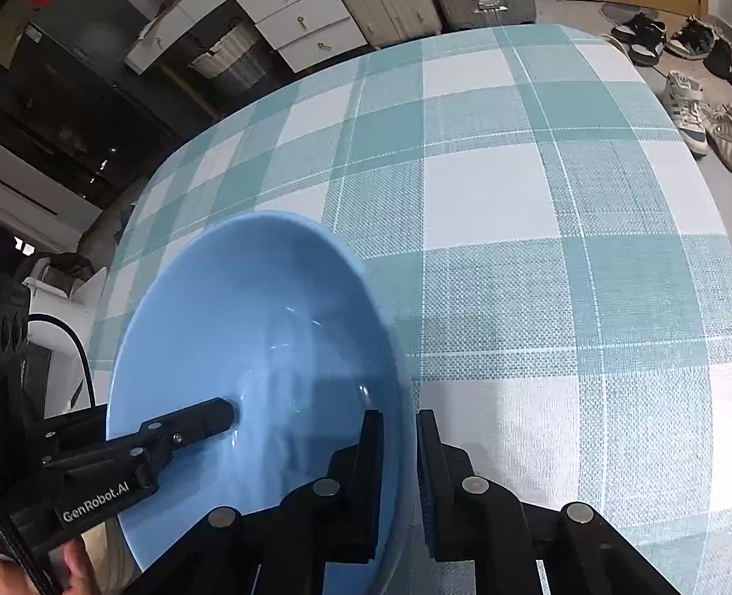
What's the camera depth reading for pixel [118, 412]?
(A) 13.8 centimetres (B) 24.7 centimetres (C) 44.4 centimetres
(A)

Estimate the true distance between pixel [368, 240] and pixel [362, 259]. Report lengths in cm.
1.4 centimetres.

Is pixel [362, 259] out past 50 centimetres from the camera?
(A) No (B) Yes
(A)

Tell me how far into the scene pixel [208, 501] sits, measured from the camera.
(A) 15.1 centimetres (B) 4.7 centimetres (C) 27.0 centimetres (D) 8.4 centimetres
(A)

